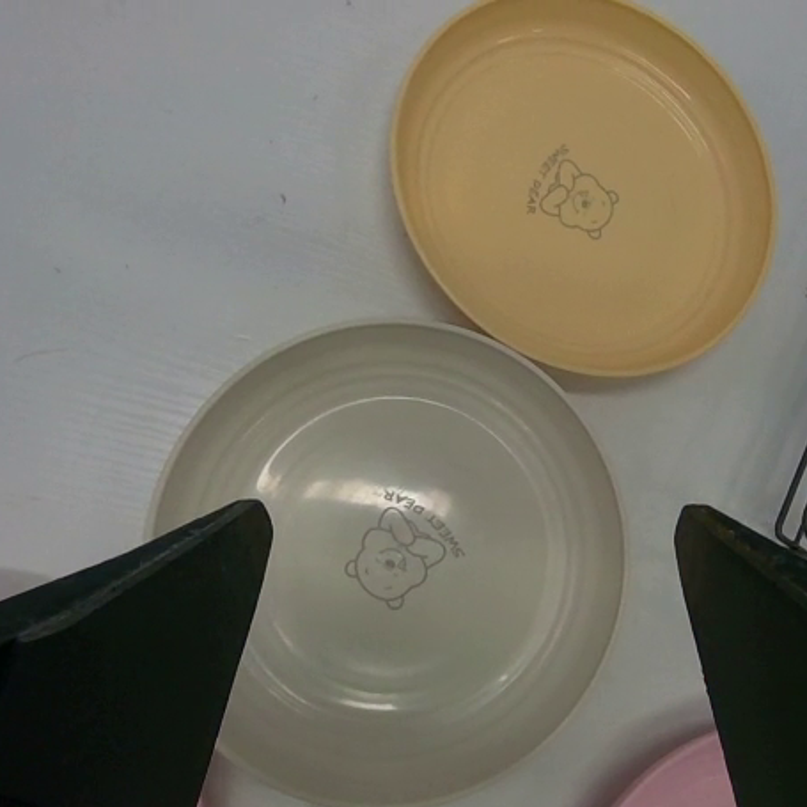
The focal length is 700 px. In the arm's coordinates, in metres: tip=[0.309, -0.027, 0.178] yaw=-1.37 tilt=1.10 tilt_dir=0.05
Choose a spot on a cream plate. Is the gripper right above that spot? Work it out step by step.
Cream plate: at (403, 559)
Going straight down, the gripper lands at: (379, 542)
Offset right in the picture ≈ 0.011 m
Offset up in the picture ≈ -0.007 m
Picture right, in the arm's axes = (cos(yaw), sin(yaw)) = (cos(-1.37), sin(-1.37)) = (0.199, -0.980)
Picture up, in the arm's axes = (-sin(yaw), cos(yaw)) = (0.980, 0.199)
Move = offset right * picture right + offset up * picture up = 0.011 * (0.199, -0.980) + (-0.007) * (0.980, 0.199) = (-0.005, -0.012) m
Goal = tip + move = (0.309, -0.027) + (-0.005, -0.012) = (0.304, -0.039) m
Length of the move = sqrt((-0.005)^2 + (-0.012)^2) = 0.013 m
Lined up (within 0.02 m)? 0.013 < 0.02, so yes
